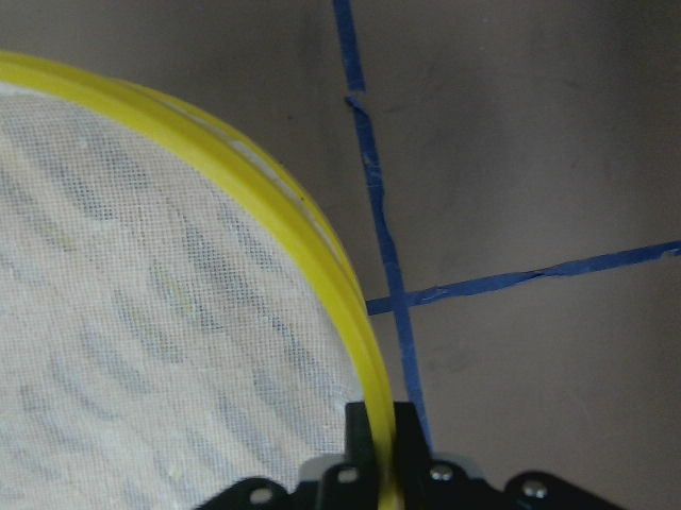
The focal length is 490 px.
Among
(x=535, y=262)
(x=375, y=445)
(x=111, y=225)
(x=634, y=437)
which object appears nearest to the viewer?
(x=375, y=445)

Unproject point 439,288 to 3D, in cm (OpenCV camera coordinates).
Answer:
(6.2, 2.2, 31.8)

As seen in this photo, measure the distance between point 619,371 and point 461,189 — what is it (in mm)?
165

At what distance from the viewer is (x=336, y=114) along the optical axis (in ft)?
0.980

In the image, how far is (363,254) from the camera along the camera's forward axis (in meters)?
0.314

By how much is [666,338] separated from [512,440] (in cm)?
12.3

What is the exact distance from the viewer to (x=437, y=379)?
0.330m

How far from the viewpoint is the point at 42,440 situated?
0.614 ft

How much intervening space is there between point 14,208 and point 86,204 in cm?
2.5

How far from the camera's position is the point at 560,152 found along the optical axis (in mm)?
305

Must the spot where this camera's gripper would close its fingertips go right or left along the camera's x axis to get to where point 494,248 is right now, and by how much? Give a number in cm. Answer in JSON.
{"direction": "right", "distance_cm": 8.4}

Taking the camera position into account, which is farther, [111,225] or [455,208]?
[455,208]

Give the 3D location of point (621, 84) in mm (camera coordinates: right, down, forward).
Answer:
(169, -103, 298)

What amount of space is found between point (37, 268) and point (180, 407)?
7.0 cm

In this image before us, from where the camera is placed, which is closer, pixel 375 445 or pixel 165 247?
pixel 375 445

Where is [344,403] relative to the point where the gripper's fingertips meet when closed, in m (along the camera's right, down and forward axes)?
(-0.011, -0.008, 0.006)

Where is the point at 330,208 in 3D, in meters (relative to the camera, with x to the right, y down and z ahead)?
(-0.008, -0.029, 0.308)

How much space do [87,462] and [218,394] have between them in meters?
0.062

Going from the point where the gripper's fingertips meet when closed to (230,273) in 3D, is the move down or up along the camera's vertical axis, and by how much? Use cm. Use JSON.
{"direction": "up", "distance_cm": 5.1}

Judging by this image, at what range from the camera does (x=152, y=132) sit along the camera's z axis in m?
0.124

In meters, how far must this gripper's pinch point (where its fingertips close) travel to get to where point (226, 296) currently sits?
0.068

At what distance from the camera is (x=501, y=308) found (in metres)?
0.322

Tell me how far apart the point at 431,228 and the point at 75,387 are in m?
0.212

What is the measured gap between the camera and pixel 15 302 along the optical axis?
0.175 m

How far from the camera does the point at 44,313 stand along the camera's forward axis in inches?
6.96

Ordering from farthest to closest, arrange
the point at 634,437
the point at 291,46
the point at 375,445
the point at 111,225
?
1. the point at 634,437
2. the point at 291,46
3. the point at 111,225
4. the point at 375,445

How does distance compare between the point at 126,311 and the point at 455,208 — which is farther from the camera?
the point at 455,208
